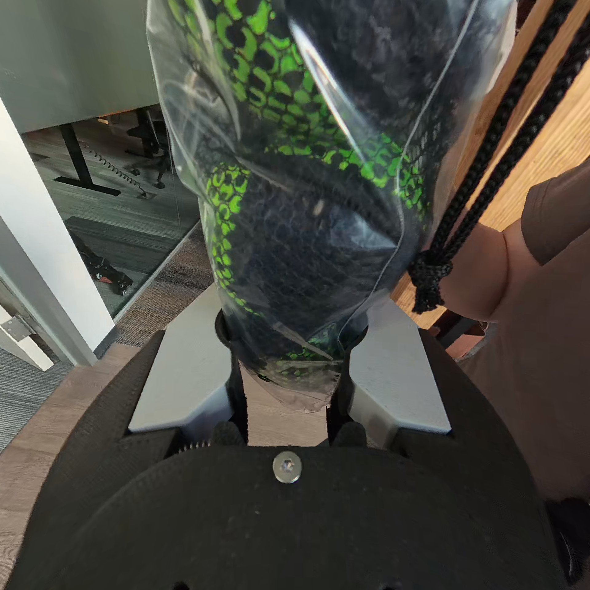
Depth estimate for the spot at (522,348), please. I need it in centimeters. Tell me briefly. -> Maybe 21.2 centimeters.
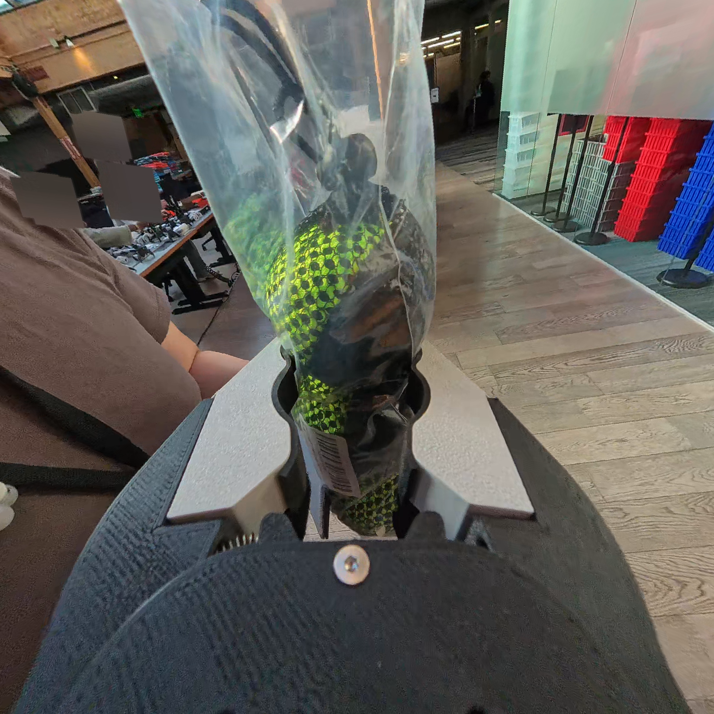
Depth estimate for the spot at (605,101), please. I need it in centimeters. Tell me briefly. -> Maybe 215.2 centimeters.
